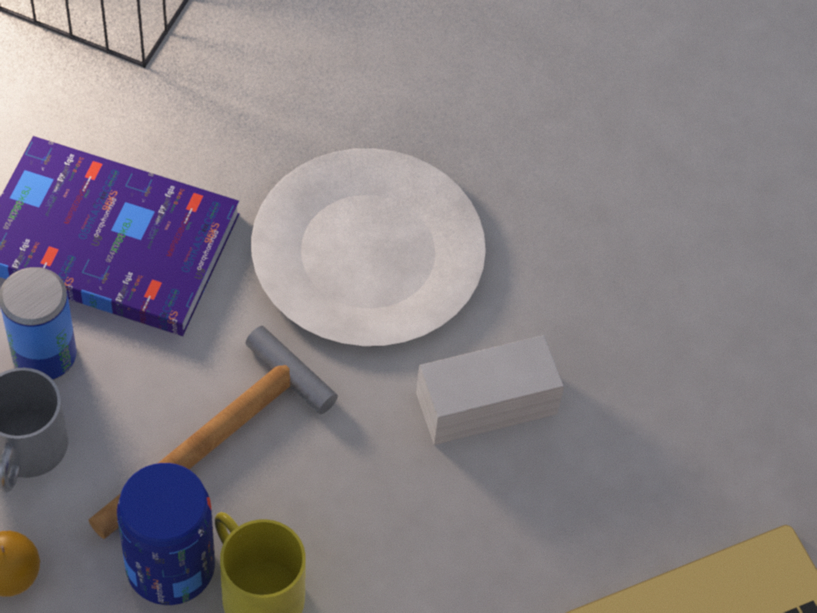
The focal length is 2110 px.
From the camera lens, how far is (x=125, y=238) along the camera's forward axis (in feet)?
7.26

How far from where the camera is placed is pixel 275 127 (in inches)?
91.69

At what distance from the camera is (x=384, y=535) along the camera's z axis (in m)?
2.08

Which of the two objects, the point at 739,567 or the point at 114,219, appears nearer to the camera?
the point at 739,567

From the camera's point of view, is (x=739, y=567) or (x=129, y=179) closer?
(x=739, y=567)

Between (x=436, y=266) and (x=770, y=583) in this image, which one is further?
(x=436, y=266)

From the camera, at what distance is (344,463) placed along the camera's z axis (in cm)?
212.1

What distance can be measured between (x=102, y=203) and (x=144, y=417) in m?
0.25

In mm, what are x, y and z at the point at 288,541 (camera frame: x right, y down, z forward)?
(-114, 223, 1996)

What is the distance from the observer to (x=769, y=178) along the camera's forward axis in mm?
2328

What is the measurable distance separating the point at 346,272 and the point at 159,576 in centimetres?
42.5

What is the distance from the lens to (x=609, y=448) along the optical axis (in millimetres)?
2144

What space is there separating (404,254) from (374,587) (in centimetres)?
38.4

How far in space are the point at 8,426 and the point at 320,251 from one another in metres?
0.38

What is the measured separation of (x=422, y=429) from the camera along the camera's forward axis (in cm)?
214.5

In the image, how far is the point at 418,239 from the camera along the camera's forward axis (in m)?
2.26

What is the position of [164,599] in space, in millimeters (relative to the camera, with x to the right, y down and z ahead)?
(-233, 280, 2015)
